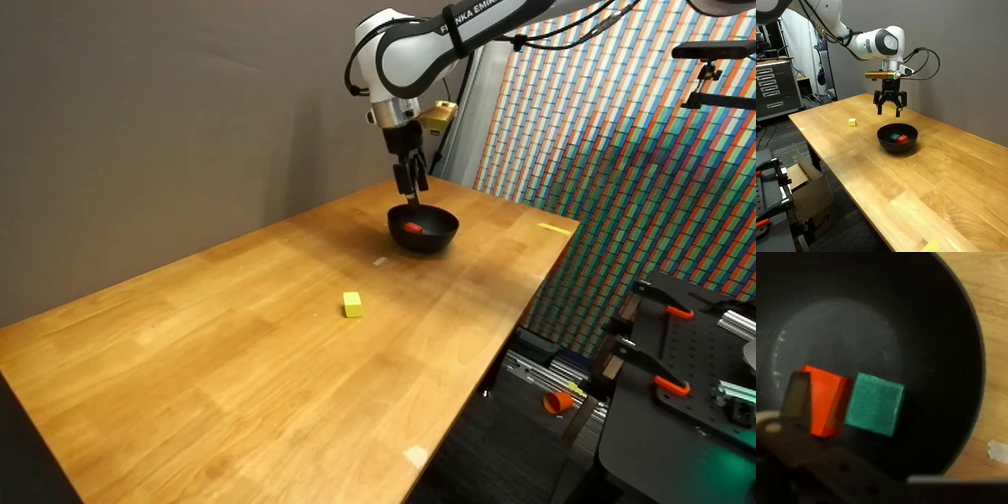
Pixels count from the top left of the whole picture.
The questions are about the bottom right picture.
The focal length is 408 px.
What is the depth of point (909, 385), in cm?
27.7
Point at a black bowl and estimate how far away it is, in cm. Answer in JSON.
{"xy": [835, 262], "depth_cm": 26.5}
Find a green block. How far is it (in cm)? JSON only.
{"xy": [876, 404], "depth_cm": 26.1}
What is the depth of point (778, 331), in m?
0.288
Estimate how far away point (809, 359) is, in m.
0.287
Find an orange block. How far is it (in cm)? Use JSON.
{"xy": [827, 401], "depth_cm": 25.2}
